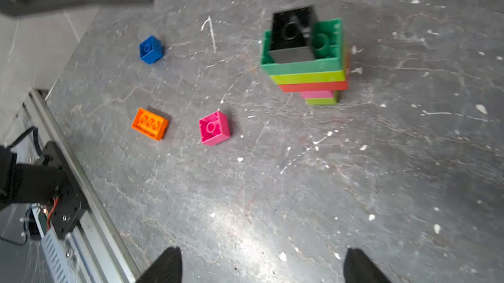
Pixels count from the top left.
Which of the green block at pixel (x=316, y=101) and the blue square brick at pixel (x=151, y=46) is the more distant one from the gripper's fingertips?
[A] the blue square brick [B] the green block
[A] the blue square brick
Of the orange brick at pixel (x=151, y=124) and the pink square brick at pixel (x=215, y=133), which would the gripper's fingertips have to travel farther to reach?
[A] the pink square brick [B] the orange brick
[B] the orange brick
